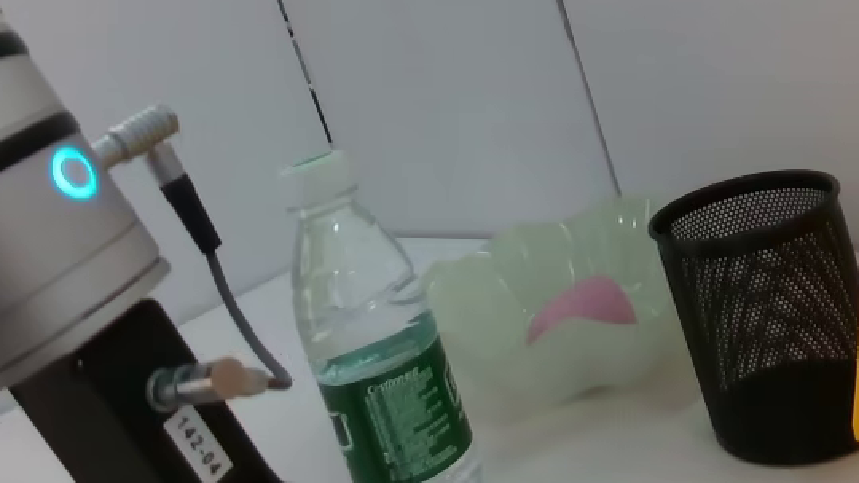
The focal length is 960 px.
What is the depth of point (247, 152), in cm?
99.0
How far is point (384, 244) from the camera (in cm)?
44.0
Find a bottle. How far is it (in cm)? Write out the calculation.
Position in the image: (365, 324)
Opposite edges: (312, 363), (432, 320)
Span in the image = sqrt((432 - 312)^2 + (363 - 320)^2) = 127 px
Physical span ≈ 5.6 cm
Depth = focal length * physical span / span in the image = 960 * 5.6 / 127 = 42.3 cm
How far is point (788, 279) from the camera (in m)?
0.387
